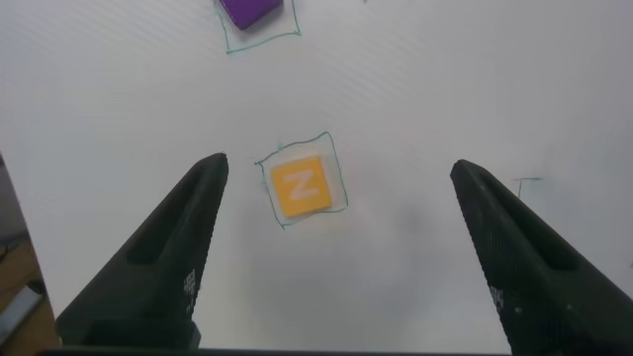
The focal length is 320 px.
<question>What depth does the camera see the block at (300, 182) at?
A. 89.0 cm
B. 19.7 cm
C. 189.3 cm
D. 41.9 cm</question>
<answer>B.</answer>
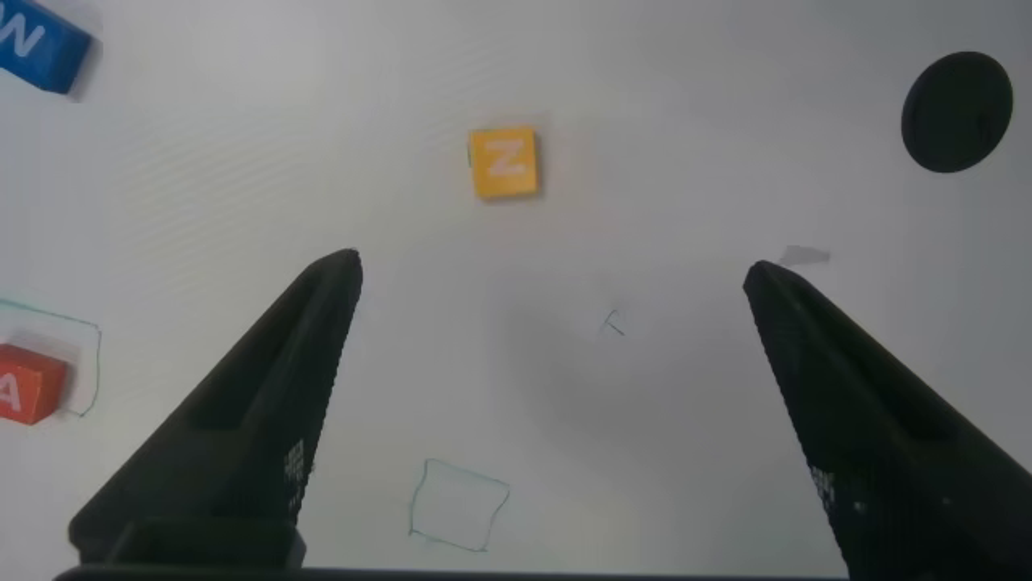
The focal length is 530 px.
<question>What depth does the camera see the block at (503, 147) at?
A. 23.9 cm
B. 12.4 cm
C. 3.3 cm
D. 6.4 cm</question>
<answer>A.</answer>
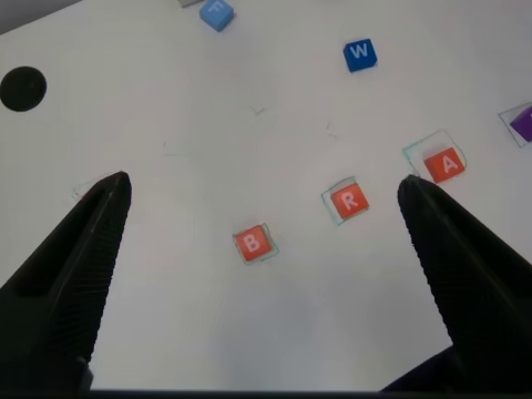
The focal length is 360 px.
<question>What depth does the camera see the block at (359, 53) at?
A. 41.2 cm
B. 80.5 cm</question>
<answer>A.</answer>
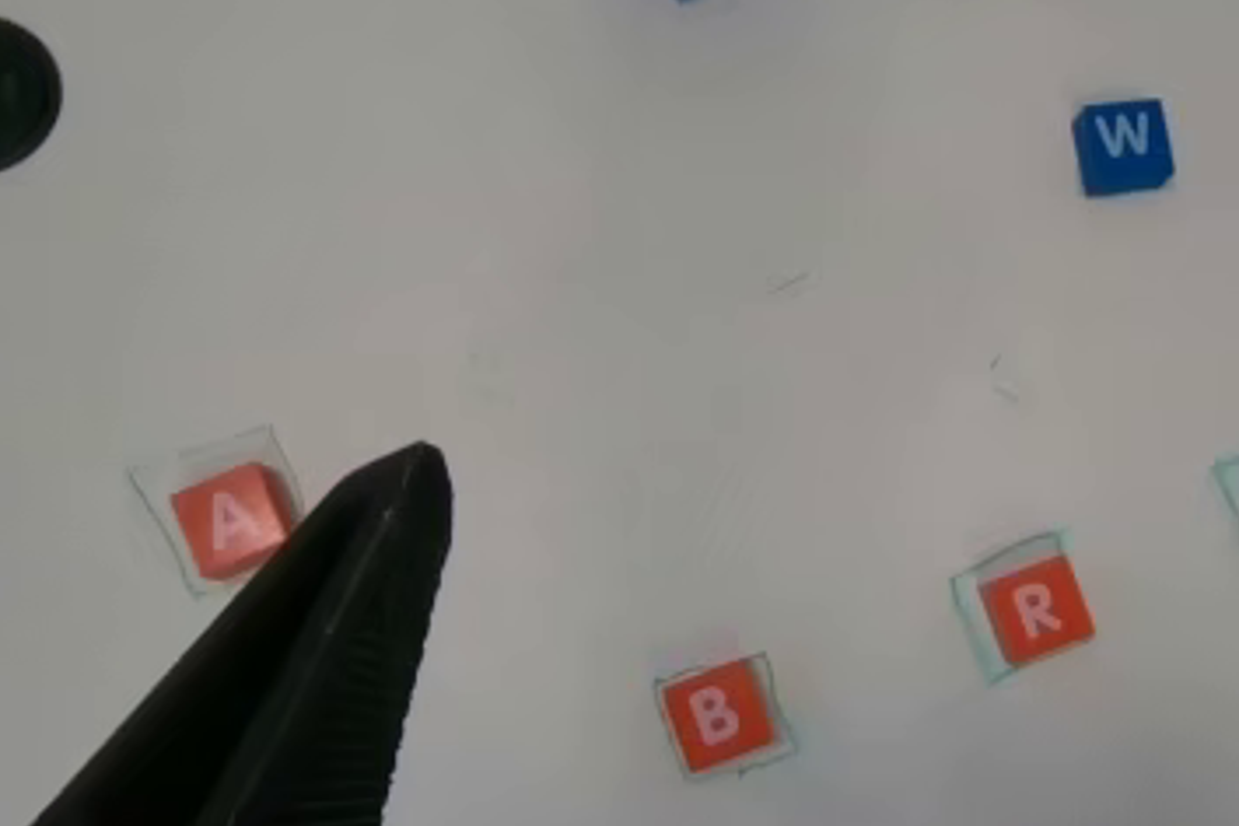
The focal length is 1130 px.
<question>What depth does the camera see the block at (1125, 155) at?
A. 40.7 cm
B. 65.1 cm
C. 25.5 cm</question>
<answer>A.</answer>
